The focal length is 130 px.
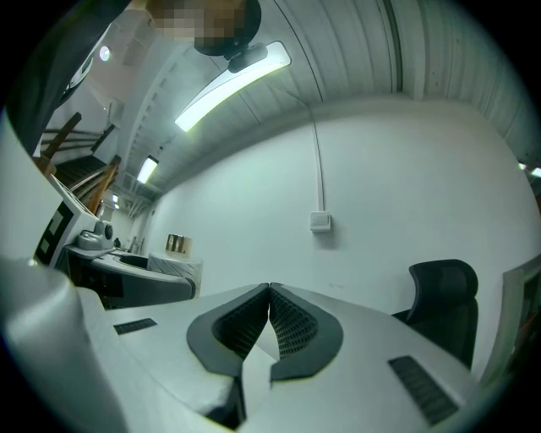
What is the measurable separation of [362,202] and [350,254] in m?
0.23

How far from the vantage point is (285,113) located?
1173 mm

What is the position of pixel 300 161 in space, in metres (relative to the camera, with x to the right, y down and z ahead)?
(0.186, -0.343, 0.770)

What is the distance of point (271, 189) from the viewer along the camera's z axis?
0.79m

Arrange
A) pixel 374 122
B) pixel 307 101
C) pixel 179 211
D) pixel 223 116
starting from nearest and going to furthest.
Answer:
pixel 374 122 → pixel 307 101 → pixel 223 116 → pixel 179 211

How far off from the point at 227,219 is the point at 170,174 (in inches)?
112.51

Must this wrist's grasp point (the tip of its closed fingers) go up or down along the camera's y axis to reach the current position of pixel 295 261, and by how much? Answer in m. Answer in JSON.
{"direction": "down", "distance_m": 0.154}

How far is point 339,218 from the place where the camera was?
1.700 feet

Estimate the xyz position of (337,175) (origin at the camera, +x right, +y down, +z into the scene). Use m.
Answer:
(0.344, -0.204, 0.603)

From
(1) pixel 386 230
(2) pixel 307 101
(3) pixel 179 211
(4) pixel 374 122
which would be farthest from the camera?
(3) pixel 179 211

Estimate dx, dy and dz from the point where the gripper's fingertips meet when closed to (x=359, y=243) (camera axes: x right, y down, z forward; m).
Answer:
(0.354, 0.062, 0.330)

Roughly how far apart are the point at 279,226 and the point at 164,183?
3.89m

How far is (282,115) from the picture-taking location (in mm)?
1181

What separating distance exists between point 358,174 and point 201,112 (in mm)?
1363

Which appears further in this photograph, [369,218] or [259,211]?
[259,211]

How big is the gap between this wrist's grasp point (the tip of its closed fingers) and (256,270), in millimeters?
563

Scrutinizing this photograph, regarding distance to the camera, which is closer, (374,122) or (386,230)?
(386,230)

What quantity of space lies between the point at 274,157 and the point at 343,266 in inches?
32.87

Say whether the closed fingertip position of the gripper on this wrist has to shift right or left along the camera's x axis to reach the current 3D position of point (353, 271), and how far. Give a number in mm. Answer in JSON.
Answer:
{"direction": "right", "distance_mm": 317}

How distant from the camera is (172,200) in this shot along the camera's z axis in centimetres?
189.4

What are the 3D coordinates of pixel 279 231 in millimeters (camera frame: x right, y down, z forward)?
(41, 84, 644)

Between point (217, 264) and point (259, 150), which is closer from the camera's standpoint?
point (217, 264)

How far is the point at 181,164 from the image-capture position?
217.7 cm

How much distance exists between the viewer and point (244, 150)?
1.22 m

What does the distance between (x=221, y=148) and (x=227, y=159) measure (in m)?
0.45

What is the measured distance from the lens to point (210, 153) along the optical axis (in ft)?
5.77

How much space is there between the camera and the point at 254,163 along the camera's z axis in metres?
1.01
